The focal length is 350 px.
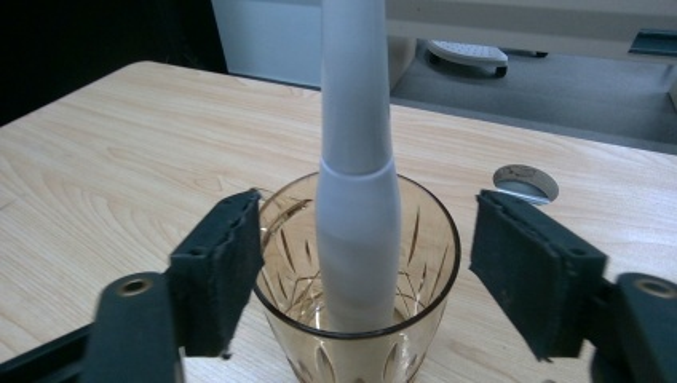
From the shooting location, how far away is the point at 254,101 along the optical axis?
16.04 inches

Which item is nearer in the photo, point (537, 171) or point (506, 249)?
point (506, 249)

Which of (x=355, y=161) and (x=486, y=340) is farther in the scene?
(x=486, y=340)

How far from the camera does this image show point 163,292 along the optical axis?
6.3 cm

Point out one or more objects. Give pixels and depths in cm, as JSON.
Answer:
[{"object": "round grey grommet", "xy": [526, 181], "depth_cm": 29.3}]

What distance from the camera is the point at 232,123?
0.38 metres

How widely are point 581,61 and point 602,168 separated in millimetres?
1770

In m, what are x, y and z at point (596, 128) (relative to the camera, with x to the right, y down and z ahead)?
(0.956, -0.236, 1.266)

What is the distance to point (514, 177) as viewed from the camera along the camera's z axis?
295 millimetres

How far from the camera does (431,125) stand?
35.2cm

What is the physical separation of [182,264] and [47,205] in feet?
1.04

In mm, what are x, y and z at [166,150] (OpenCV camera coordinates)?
(-170, -42, 346)

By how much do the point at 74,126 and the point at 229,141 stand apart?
0.20 m

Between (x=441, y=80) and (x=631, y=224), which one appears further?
(x=441, y=80)

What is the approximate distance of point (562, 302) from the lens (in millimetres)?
66

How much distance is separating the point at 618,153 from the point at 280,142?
12.13 inches

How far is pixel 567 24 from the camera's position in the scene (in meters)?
1.00

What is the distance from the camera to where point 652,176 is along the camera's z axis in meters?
0.28
